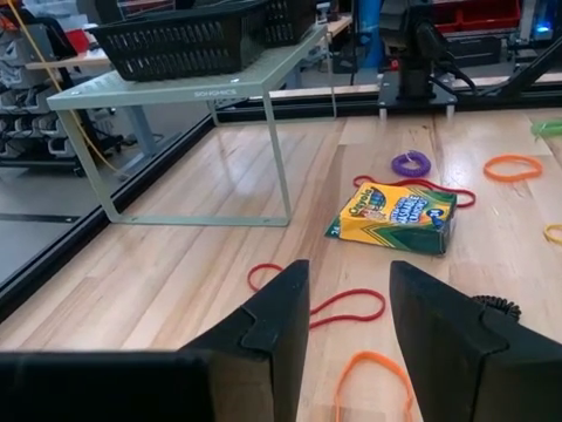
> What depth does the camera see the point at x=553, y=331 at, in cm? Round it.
24 cm
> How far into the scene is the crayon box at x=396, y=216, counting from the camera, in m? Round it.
0.35 m
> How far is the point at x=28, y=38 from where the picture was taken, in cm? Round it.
223 cm
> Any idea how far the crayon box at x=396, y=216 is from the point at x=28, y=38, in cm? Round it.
259 cm
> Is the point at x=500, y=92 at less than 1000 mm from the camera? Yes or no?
yes
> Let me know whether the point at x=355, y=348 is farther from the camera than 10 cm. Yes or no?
yes
